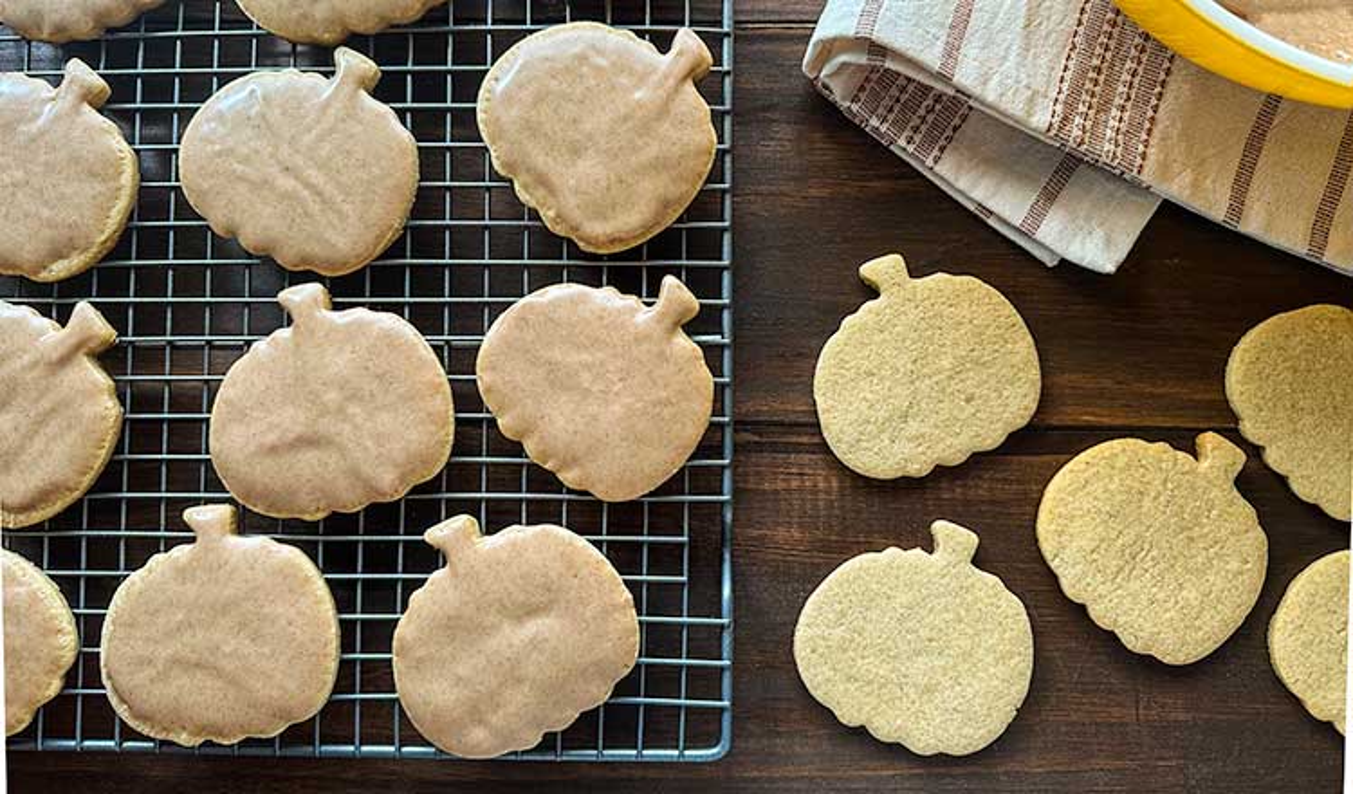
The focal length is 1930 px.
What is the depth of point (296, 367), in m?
0.59
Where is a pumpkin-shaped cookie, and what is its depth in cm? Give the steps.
Position in the image: (331, 412)
Endpoints: (211, 461), (441, 367)
Span in the image = sqrt((441 - 211)^2 + (461 - 367)^2) = 248 px
Physical span: about 7.6 cm
Depth = focal length * physical span / span in the image = 1930 * 7.6 / 248 = 59.1 cm
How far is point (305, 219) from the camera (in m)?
0.60
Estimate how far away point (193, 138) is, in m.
0.60
